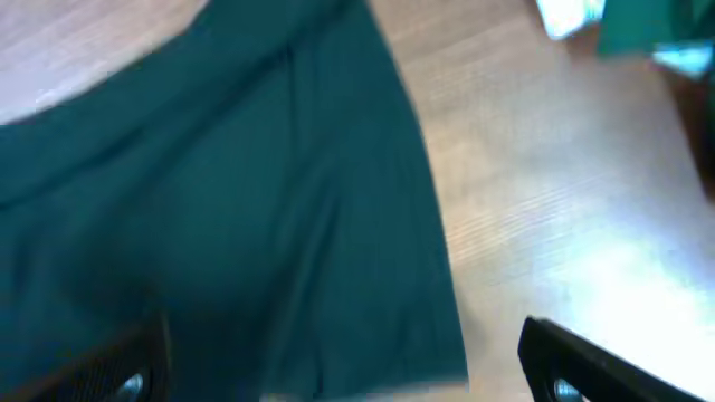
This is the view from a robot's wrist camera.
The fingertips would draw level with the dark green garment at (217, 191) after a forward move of 178 millimeters.
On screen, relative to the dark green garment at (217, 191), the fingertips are lower.
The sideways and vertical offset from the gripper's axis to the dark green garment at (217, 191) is 104 millimeters to the left and 36 millimeters down.
